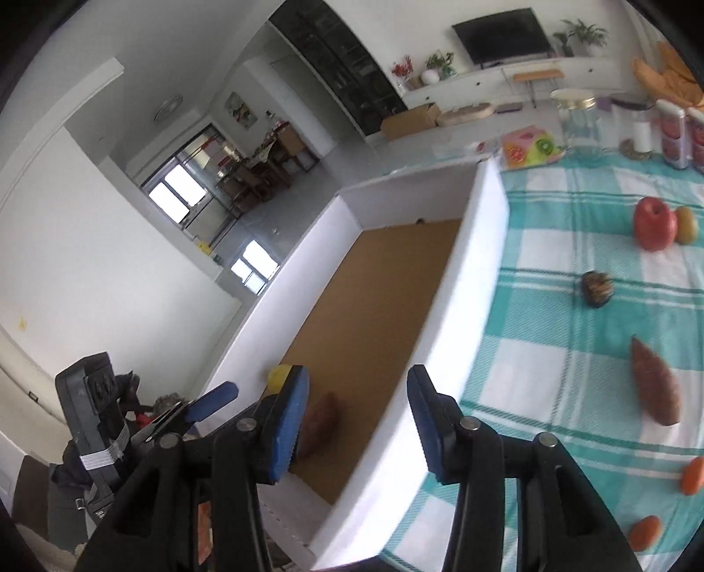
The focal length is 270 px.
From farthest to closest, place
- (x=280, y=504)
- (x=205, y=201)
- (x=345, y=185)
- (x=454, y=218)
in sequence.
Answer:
(x=205, y=201)
(x=345, y=185)
(x=454, y=218)
(x=280, y=504)

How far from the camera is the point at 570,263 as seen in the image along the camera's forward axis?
0.243 m

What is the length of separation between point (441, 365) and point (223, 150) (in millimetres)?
5931

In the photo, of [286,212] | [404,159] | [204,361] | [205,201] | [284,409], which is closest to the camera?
[284,409]

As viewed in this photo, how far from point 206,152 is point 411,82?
13.593 feet

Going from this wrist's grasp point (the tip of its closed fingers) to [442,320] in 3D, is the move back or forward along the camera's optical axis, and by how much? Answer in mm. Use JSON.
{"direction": "forward", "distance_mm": 61}

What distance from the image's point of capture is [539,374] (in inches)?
8.09

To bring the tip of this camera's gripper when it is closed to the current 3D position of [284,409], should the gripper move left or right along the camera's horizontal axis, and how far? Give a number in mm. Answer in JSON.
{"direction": "left", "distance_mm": 26}

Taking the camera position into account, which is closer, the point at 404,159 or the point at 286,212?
the point at 404,159

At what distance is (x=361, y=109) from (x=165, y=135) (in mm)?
3732

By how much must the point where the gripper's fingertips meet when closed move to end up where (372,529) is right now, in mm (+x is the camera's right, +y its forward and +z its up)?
(11, 23, -136)

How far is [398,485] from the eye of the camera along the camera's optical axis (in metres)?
0.167

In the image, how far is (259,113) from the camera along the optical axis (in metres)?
3.531

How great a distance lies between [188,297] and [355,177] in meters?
1.859

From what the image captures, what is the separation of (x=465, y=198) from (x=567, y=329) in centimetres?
23.9

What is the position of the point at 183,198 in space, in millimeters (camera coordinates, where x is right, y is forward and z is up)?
(-3304, 4119, 1983)

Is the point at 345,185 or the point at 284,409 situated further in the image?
the point at 345,185

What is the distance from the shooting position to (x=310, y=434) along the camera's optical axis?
272mm

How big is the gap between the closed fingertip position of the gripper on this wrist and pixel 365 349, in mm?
219

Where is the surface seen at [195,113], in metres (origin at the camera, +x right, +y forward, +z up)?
(-3.150, 3.605, 3.696)

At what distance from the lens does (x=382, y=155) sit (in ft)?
8.153

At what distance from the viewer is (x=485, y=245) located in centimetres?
25.0

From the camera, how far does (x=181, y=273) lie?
165.2cm

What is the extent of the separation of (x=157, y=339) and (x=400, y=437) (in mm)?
2076

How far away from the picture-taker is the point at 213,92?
3284 mm

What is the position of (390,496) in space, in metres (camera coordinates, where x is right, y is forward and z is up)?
(0.025, 0.162, -0.143)

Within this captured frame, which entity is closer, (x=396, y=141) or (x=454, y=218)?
(x=454, y=218)
